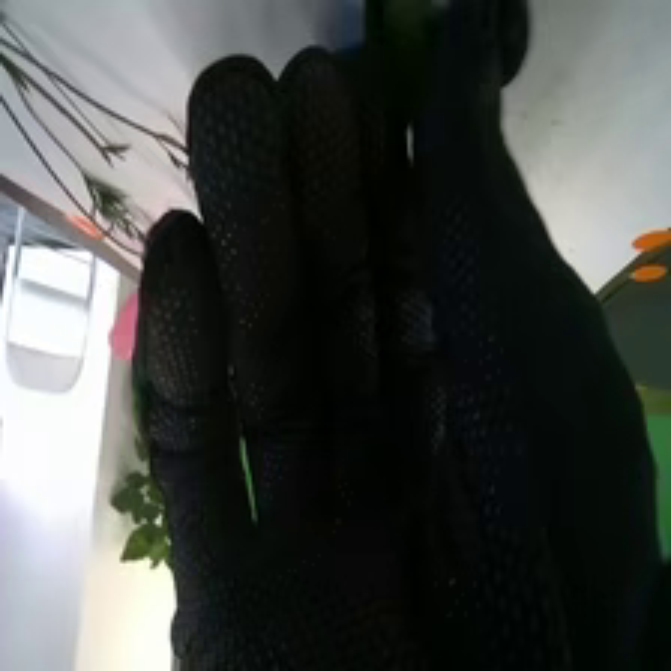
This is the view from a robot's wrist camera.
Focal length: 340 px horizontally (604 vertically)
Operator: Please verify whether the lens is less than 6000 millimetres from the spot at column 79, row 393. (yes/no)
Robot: yes
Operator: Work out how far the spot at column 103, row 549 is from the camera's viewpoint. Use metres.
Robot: approximately 2.559 metres
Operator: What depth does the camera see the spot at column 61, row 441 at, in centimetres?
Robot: approximately 250.9 centimetres
